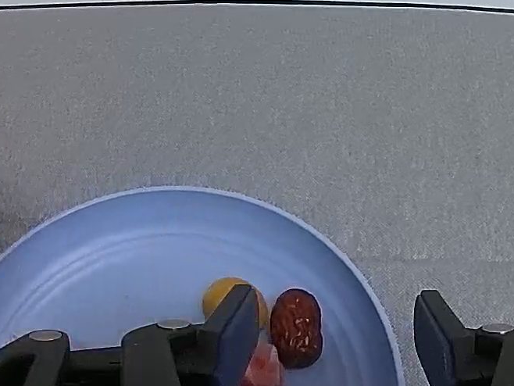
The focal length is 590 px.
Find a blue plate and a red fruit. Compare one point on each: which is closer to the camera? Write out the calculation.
Blue plate: pixel (131, 259), depth: about 26.5 cm
Red fruit: pixel (296, 312), depth: about 23.6 cm
Compare the depths: 23.6 < 26.5
Answer: red fruit
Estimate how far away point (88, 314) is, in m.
0.248
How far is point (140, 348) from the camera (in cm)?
8.7
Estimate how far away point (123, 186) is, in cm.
30.4
